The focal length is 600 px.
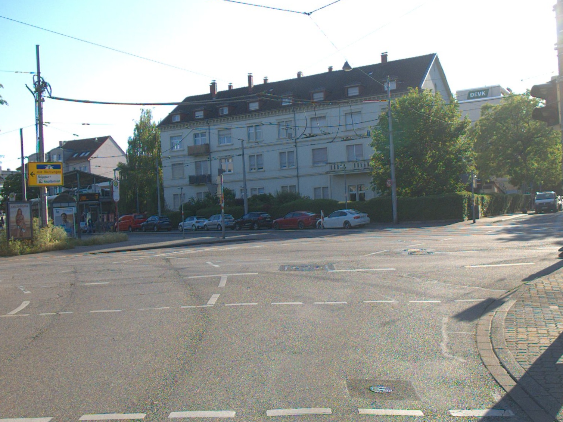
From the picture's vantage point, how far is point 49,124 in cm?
3271

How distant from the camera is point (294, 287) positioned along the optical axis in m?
10.9

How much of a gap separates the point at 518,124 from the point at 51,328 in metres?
78.2

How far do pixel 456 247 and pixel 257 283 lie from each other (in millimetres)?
8307

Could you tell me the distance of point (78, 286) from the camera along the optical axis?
1274 centimetres

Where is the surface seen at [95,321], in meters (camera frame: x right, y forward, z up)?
(-2.64, 8.60, -1.48)

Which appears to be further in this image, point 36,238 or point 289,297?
point 36,238

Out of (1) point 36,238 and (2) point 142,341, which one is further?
(1) point 36,238

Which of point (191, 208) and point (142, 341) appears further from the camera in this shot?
point (191, 208)

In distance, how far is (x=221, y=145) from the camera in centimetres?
7717

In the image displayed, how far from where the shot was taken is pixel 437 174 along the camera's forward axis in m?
48.7

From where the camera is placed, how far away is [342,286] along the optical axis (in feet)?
35.6

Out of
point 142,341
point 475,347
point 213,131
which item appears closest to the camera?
point 475,347

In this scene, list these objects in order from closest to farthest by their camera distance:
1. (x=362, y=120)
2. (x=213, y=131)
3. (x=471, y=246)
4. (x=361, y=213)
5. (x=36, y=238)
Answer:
1. (x=471, y=246)
2. (x=36, y=238)
3. (x=361, y=213)
4. (x=362, y=120)
5. (x=213, y=131)

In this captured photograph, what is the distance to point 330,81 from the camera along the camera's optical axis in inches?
2935

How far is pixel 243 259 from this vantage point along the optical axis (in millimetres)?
16349

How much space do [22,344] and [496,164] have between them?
3038 inches

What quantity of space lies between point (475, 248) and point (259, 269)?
23.7 ft

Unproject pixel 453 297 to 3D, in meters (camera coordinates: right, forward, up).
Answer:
(2.66, 9.32, -1.29)

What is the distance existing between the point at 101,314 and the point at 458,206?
3758 cm

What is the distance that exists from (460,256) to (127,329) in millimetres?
9903

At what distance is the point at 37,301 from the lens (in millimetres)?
10788

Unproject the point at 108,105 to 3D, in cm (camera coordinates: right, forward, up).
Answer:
(-895, 3140, 521)
